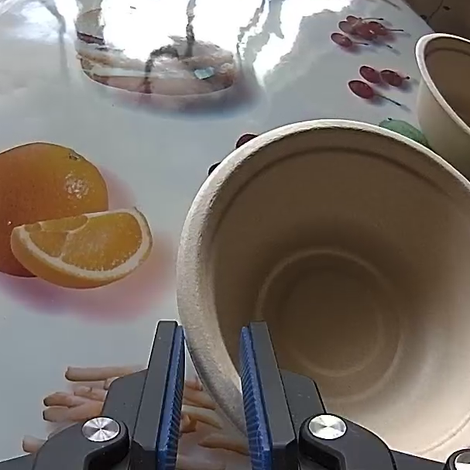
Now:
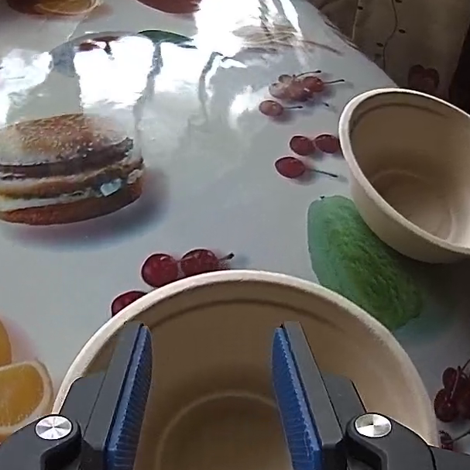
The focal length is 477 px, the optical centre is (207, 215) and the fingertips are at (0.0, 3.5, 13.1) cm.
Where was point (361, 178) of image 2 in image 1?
[434, 91]
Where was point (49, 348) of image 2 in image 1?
[149, 200]
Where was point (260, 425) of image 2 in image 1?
[358, 283]
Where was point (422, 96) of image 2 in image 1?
out of view
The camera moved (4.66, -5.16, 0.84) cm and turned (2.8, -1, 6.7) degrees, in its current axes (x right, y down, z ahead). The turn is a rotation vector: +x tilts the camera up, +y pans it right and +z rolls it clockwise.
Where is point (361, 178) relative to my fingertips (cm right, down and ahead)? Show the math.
In image 1: (434, 91)
Lens distortion: too large to triangulate
Depth by eye: about 23.1 cm
Right of the camera: about 7.7 cm
Down from the camera: about -1.8 cm
From the fingertips = (right, down, depth) - fingertips = (7.7, -1.8, 23.1) - (0.0, 3.5, 13.1) = (7.7, -5.3, 10.0) cm
If I closed now, would that point be between the fingertips? no
